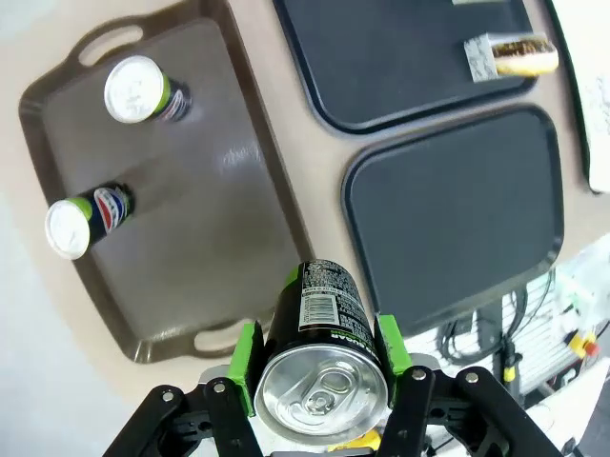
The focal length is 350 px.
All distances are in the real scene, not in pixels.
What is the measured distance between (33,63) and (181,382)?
492mm

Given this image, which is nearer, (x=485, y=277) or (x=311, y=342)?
(x=311, y=342)

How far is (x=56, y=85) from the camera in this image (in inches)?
12.21

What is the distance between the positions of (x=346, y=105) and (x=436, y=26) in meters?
0.158

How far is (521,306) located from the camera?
2.191 ft

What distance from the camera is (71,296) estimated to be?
1.309 feet

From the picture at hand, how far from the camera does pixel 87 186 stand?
35.8 centimetres

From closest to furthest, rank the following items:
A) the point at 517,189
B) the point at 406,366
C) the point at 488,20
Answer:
the point at 406,366
the point at 488,20
the point at 517,189

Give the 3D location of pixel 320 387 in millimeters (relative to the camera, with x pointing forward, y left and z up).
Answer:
(120, -6, -57)

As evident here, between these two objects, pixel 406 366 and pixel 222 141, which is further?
pixel 222 141

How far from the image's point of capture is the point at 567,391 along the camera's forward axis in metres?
0.748

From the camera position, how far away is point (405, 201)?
408mm

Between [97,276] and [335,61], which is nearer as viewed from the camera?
[335,61]

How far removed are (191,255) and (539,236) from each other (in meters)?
0.502

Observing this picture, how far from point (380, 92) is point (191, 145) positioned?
0.222 m

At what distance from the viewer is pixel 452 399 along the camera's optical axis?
4.09 inches

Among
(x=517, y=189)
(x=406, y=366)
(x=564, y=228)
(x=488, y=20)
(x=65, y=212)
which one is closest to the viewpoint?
(x=406, y=366)

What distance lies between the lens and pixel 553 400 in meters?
0.740

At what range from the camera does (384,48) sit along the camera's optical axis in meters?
0.351

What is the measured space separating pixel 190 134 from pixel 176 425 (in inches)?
12.55

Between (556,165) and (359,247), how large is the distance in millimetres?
332

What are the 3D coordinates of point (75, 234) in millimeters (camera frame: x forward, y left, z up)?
(260, 203, -2)

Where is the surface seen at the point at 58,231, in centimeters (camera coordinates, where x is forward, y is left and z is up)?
(25.7, 22.3, 0.1)
